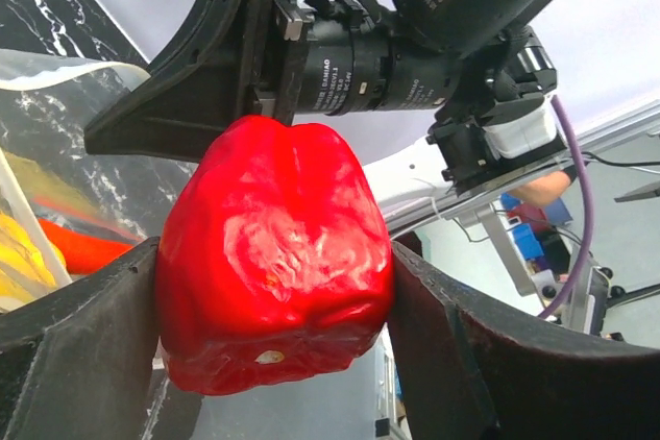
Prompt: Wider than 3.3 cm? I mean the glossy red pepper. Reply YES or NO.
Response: YES

